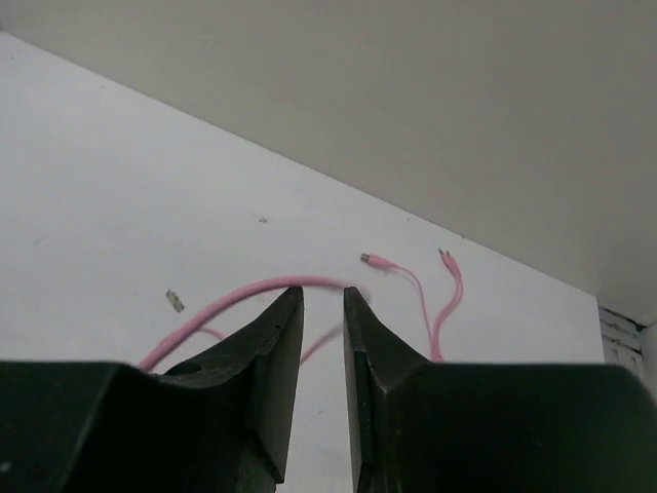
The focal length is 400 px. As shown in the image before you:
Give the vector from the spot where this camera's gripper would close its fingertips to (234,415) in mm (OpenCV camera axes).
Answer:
(-13, 12, -78)

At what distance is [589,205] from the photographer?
53.7 cm

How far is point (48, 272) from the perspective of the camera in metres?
0.444

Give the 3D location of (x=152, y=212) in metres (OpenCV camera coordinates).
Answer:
(-0.245, -0.042, 0.530)

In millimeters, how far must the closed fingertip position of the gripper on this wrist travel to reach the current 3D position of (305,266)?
392

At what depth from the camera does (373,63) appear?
50.3 centimetres

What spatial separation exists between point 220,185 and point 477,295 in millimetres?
409

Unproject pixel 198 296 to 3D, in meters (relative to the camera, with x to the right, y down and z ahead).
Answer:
(-0.163, 0.062, 0.473)

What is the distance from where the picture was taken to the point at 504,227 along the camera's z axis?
61.2 cm

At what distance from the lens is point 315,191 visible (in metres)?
0.634

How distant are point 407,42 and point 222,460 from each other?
0.499 metres

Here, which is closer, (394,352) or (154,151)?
(394,352)

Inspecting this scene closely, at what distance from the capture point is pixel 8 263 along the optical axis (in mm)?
439

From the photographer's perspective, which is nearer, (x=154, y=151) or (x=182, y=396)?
(x=182, y=396)

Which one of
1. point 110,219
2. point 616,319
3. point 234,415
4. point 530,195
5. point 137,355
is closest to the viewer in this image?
point 234,415

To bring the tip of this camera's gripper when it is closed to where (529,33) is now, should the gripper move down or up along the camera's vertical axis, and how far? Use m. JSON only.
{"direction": "up", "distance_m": 0.241}

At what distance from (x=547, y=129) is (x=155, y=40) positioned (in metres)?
0.561

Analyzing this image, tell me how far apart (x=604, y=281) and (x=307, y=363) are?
0.482 m

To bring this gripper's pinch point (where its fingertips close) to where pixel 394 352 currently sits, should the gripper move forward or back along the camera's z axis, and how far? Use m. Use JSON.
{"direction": "back", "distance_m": 0.063}

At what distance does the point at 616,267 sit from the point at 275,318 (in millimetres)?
644

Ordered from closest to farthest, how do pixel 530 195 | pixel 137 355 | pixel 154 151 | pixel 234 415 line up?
pixel 234 415, pixel 137 355, pixel 530 195, pixel 154 151

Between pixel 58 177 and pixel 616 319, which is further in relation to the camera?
pixel 616 319

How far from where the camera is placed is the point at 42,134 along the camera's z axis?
566 mm

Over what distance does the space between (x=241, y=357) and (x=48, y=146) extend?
627 millimetres

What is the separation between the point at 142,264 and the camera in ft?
1.573

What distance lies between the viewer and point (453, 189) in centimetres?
59.6

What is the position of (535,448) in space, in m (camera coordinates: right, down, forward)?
(0.015, 0.015, 0.029)
